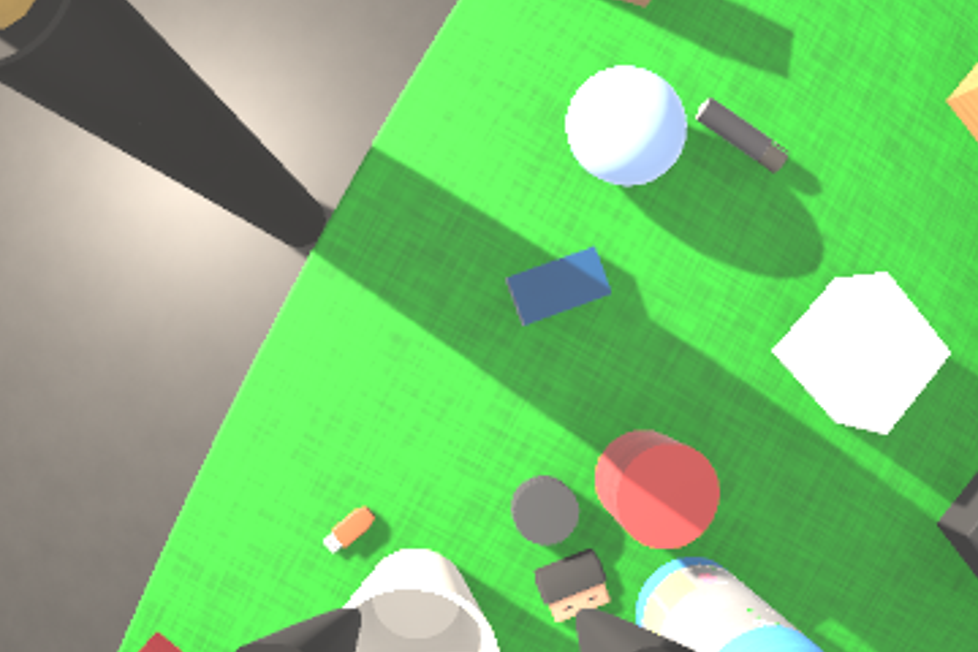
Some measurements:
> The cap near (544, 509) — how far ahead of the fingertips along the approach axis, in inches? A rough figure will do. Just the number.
9
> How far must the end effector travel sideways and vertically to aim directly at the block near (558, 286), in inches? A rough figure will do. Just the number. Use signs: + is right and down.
+2, -3
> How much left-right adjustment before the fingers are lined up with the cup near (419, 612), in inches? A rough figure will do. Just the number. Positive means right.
-1
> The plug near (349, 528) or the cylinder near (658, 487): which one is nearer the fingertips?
cylinder
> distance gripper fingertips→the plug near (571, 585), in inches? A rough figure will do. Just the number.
10
